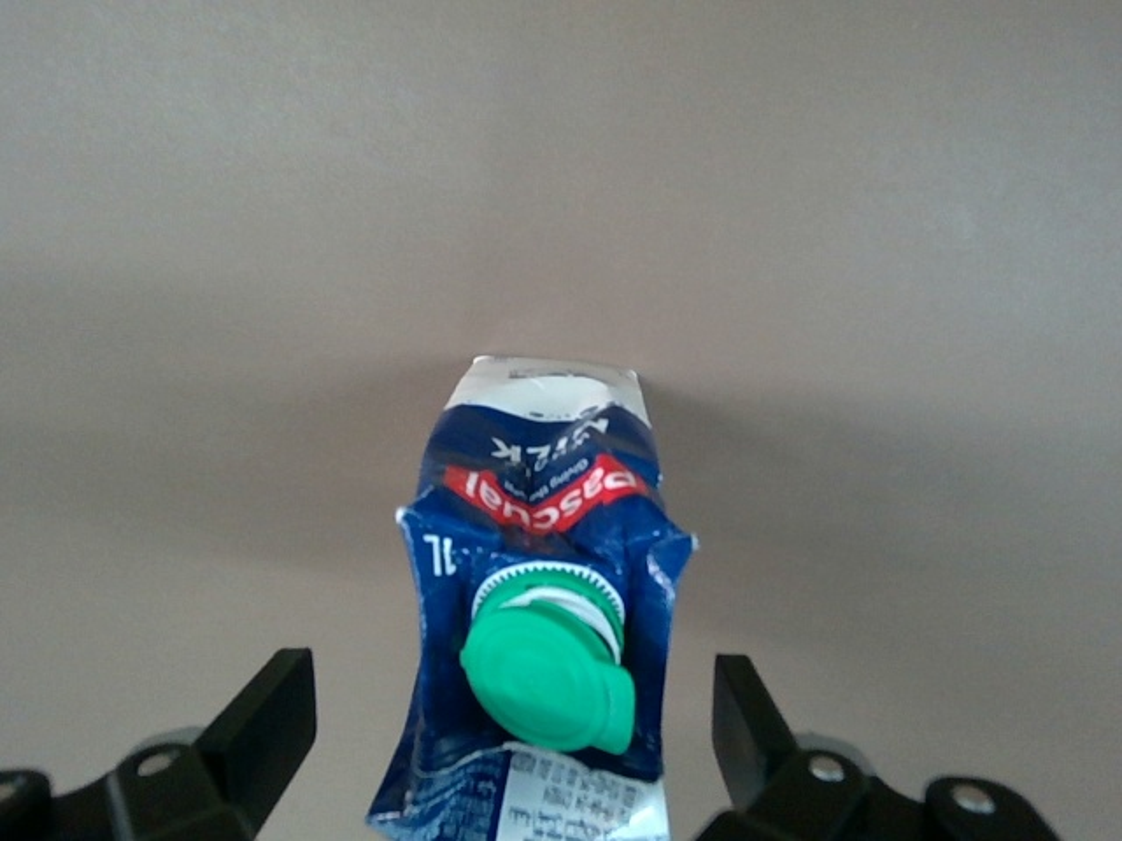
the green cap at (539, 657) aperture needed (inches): 1.2
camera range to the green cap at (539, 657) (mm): 126
